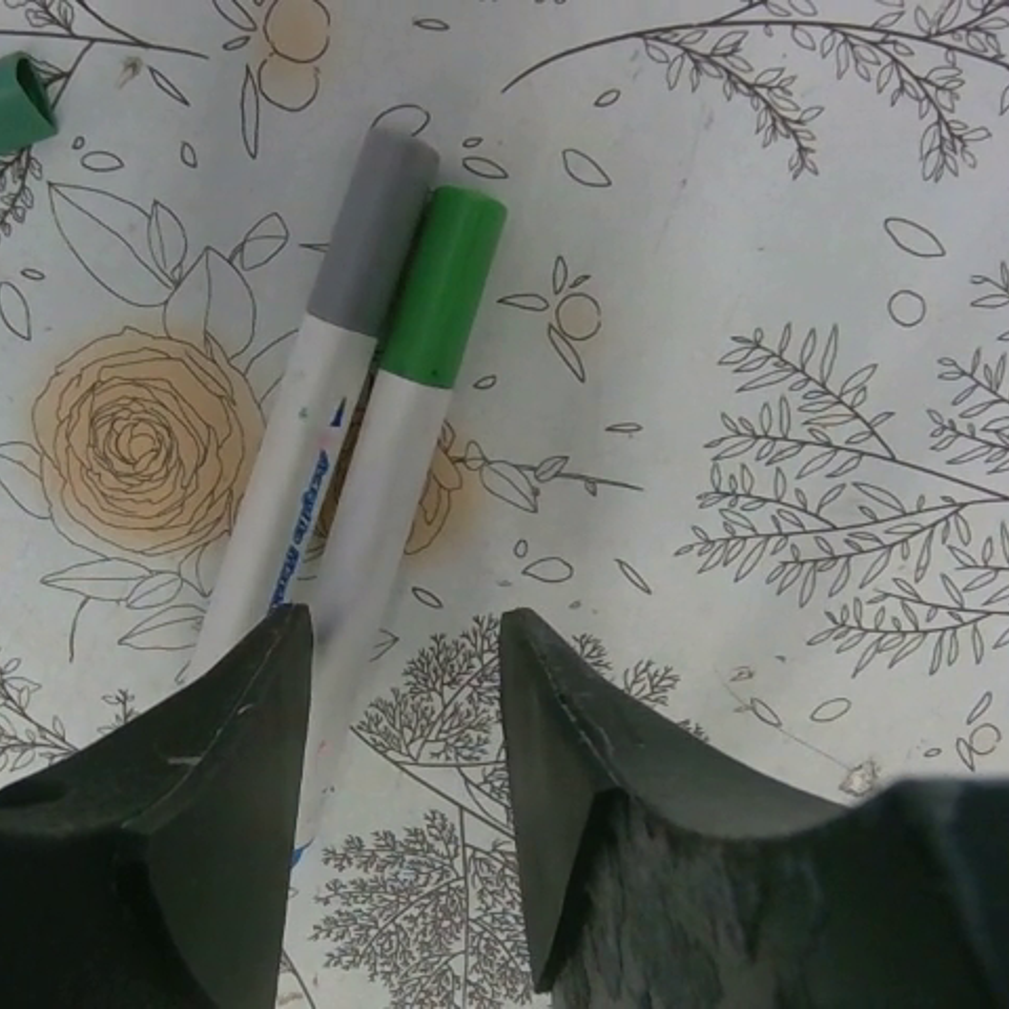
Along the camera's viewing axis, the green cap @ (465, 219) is 13.9 cm out.
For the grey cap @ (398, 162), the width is 1.2 cm.
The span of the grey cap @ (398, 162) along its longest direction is 3.1 cm.
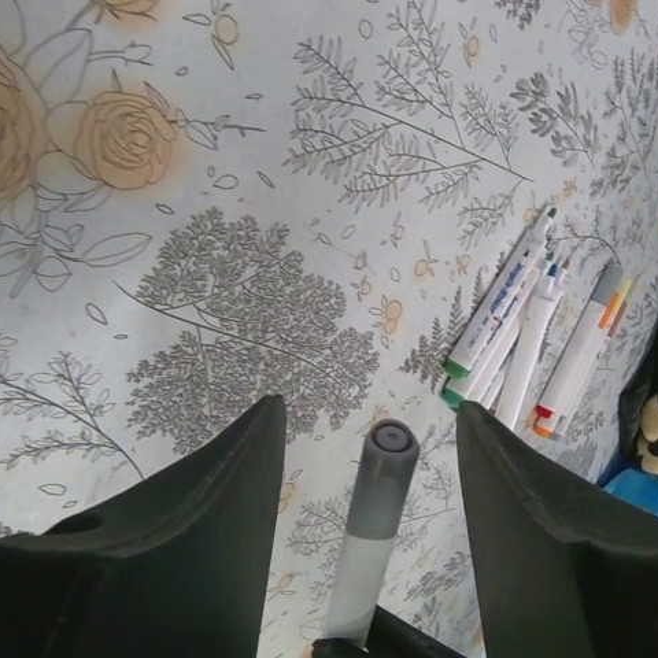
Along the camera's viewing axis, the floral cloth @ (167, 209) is 17.8 cm out.
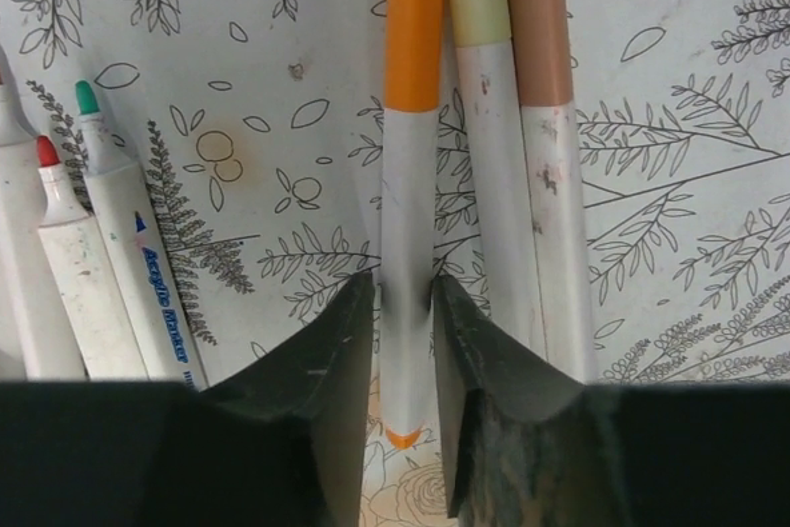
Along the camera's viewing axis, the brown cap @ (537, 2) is 12.3 cm out.
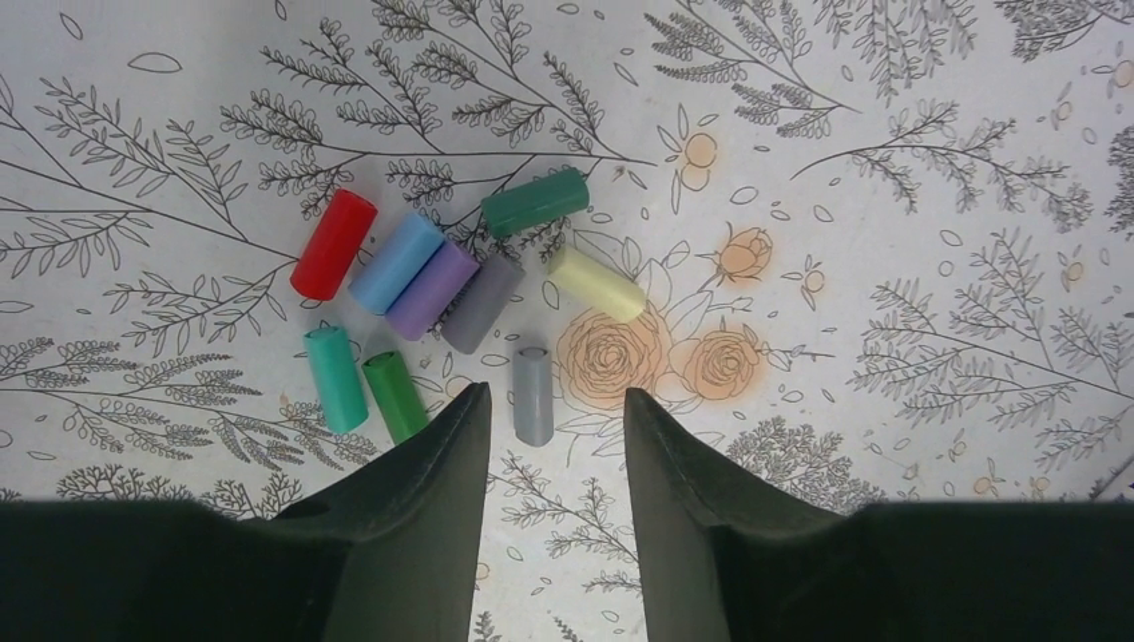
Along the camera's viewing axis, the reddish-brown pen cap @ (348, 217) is 15.6 cm out.
